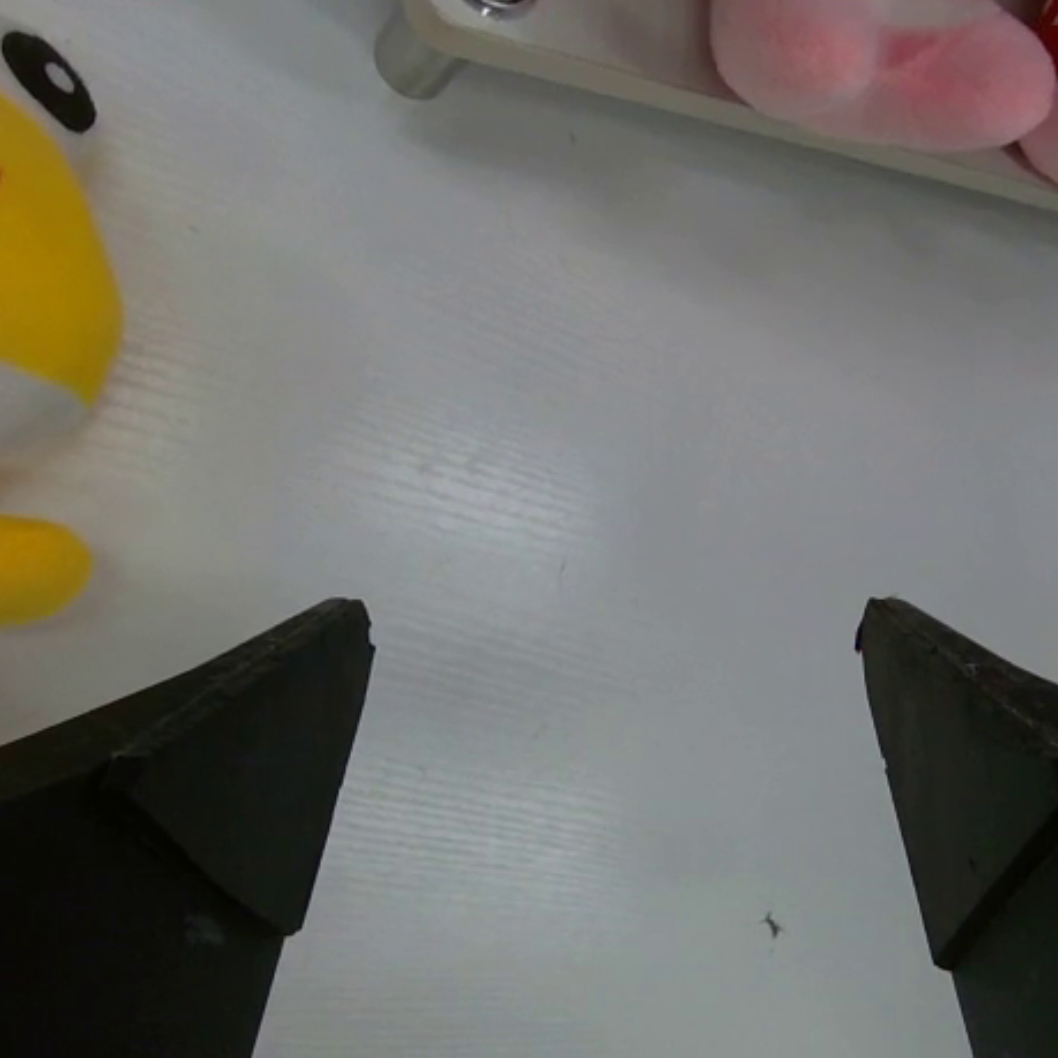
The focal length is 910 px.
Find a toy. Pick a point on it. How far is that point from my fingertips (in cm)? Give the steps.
Where the fingertips would meet: at (614, 616), depth: about 14.9 cm
Toy: at (886, 44), depth: about 23.8 cm
Ahead = object depth - fingertip depth = 23.8 - 14.9 = 8.9 cm
Right of the fingertips: about 6.9 cm
Down from the fingertips: about -14.2 cm
Distance = sqrt(ahead^2 + right^2 + down^2) = sqrt(8.9^2 + 6.9^2 + (-14.2)^2) = 18.1 cm
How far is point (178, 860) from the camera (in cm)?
9.0
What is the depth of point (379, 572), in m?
0.287
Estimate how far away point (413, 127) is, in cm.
29.0
